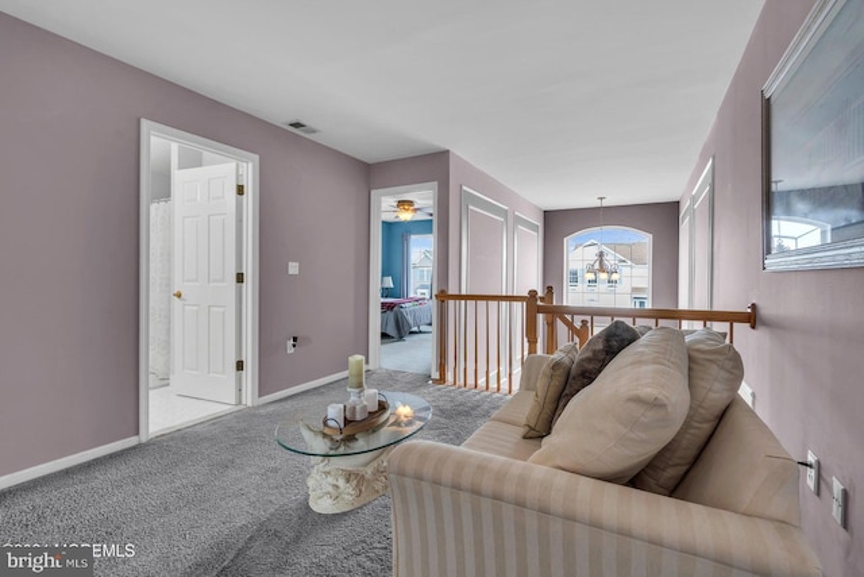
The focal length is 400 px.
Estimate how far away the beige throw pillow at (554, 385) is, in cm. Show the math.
Edges: (566, 344), (531, 439)
Physical size ≈ 40.0 cm
Size in the image = √((566 − 531)² + (439 − 344)²) = 101 px
Distance = focal length × physical size ÷ size in the image = 400 × 40.0 ÷ 101 = 158.4 cm
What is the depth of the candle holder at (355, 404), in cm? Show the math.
Edges: (356, 388), (356, 421)
Physical size ≈ 14.8 cm
Size in the image = 421 − 388 = 33 px
Distance = focal length × physical size ÷ size in the image = 400 × 14.8 ÷ 33 = 179.4 cm
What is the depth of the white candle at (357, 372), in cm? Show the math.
Edges: (357, 354), (356, 389)
Physical size ≈ 17.1 cm
Size in the image = √((357 − 356)² + (389 − 354)²) = 35 px
Distance = focal length × physical size ÷ size in the image = 400 × 17.1 ÷ 35 = 195.4 cm
